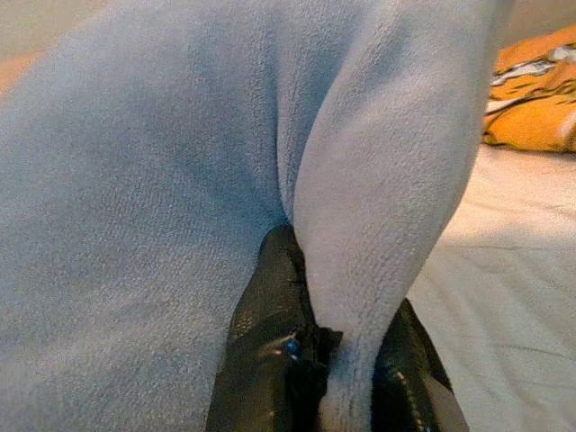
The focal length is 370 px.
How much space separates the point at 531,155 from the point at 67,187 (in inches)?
22.07

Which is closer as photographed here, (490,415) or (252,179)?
(252,179)

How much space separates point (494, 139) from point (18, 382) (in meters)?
0.606

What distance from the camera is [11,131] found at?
0.326 ft

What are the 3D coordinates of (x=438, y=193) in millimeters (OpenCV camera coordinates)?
(27, -3, 65)

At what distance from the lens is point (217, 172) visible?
0.098 m

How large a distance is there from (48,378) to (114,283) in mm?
21

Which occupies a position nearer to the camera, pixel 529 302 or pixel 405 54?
pixel 405 54

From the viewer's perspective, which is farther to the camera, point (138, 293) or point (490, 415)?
point (490, 415)

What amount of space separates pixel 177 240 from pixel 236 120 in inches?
1.42

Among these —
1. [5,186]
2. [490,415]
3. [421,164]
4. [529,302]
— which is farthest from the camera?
[529,302]

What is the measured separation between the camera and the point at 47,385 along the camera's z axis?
6.8cm

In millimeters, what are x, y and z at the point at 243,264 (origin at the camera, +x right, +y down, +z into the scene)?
(-12, 13, 91)

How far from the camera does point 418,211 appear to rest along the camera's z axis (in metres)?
0.063

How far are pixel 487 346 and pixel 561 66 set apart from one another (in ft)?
2.227

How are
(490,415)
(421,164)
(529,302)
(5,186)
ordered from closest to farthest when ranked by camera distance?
(421,164)
(5,186)
(490,415)
(529,302)

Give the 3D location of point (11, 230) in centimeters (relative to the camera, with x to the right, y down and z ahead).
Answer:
(-6.6, 0.4, 8.5)

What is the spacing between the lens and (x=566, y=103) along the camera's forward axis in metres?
0.466

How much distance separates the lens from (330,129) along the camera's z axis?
0.084 metres

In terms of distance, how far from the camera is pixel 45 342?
74 millimetres

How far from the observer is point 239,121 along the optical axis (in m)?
0.099

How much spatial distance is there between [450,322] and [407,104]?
291 millimetres

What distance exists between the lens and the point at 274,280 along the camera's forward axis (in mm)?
68
